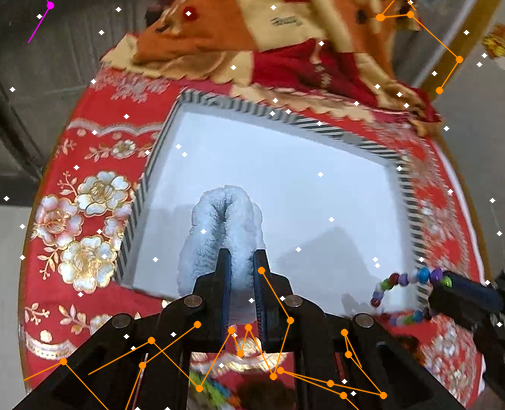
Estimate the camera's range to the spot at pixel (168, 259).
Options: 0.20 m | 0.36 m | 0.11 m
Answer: 0.20 m
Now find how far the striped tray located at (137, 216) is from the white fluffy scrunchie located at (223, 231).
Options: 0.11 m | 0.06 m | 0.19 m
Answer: 0.11 m
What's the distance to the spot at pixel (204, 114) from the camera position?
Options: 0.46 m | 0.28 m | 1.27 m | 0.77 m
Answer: 0.28 m
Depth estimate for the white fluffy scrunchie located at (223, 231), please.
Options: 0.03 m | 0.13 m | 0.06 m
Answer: 0.13 m
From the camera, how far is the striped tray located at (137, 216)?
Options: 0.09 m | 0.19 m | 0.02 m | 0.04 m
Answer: 0.19 m
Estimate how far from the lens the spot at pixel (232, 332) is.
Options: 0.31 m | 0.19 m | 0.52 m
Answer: 0.19 m
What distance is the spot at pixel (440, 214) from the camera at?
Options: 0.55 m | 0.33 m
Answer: 0.33 m
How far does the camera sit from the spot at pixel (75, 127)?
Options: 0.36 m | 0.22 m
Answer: 0.22 m
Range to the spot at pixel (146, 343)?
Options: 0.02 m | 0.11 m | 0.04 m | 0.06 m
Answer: 0.06 m
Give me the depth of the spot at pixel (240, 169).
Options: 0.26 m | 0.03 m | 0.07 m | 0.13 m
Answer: 0.26 m
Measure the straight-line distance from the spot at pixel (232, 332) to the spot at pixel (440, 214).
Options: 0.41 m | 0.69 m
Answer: 0.41 m
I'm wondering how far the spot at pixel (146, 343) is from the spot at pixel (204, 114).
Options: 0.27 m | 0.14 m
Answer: 0.27 m
